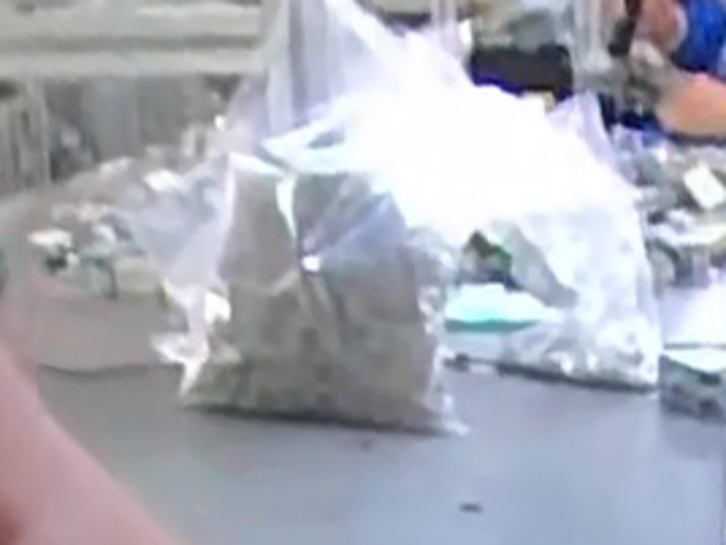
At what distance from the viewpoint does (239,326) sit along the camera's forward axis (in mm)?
904

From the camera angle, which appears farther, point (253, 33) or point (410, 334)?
point (253, 33)

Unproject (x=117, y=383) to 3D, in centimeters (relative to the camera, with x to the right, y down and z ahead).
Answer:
(-14.3, 6.5, 98.7)

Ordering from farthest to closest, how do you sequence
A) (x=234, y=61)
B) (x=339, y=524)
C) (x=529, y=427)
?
(x=234, y=61) → (x=529, y=427) → (x=339, y=524)

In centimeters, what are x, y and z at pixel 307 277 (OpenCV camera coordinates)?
(-2.9, 0.3, 88.3)

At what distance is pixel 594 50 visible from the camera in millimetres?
1960

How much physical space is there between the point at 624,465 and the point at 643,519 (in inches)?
3.04

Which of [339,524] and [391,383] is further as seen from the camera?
[391,383]

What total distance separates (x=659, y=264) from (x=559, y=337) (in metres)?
0.289

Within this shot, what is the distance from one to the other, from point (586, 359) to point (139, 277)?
441mm

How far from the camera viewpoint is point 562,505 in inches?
30.41

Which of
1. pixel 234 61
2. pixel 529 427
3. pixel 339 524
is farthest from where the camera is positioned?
pixel 234 61

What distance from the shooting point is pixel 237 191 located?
0.907m

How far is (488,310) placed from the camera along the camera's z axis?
46.05 inches

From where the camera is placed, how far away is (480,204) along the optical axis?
1127 mm

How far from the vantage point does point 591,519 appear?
75.5cm

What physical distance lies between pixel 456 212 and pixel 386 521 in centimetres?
40.9

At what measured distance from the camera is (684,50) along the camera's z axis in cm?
205.3

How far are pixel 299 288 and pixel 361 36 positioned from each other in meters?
0.162

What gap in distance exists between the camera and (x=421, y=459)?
83.0cm

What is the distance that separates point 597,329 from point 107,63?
333 millimetres

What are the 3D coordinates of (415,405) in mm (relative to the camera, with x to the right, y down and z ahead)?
(28, 70, 876)

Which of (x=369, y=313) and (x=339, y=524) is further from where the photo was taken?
(x=369, y=313)
